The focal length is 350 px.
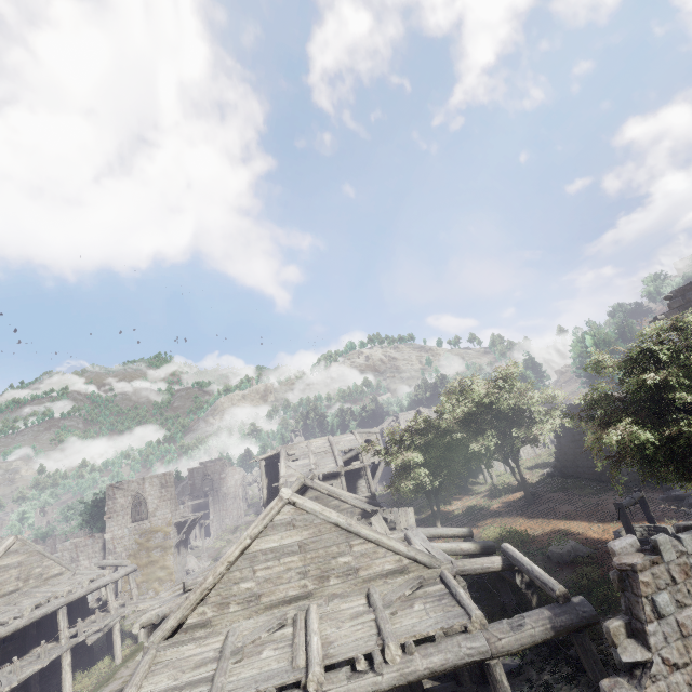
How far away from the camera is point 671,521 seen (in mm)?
14320

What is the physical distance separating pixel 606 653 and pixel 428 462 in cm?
1371

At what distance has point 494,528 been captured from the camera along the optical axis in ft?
61.7

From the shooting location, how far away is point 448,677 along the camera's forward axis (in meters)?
10.4

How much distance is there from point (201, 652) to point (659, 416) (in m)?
14.2

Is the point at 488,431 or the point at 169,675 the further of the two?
the point at 488,431

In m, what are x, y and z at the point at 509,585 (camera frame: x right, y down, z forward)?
(6.55, 9.58, 13.84)

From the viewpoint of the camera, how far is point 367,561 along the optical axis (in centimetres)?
1073

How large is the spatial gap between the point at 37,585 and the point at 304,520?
21.9 metres

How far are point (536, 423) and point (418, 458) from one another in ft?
23.9

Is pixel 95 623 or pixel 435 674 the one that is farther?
pixel 95 623

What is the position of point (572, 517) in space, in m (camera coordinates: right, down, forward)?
(11.31, 8.56, 17.28)

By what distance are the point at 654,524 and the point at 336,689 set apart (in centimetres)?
1327

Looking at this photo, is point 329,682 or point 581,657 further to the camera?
point 581,657

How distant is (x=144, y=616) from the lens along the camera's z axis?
1352 centimetres

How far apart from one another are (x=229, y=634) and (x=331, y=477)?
18.7m

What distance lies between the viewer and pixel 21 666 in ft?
56.4

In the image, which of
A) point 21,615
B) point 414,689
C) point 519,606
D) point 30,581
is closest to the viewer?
point 414,689

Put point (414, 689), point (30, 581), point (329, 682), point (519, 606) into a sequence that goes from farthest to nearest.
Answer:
point (30, 581) → point (519, 606) → point (414, 689) → point (329, 682)

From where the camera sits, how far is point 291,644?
29.1 feet

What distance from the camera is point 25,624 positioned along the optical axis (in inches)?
684

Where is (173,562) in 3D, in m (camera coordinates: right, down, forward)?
(-17.16, 21.58, 34.44)

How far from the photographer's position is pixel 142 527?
115 feet
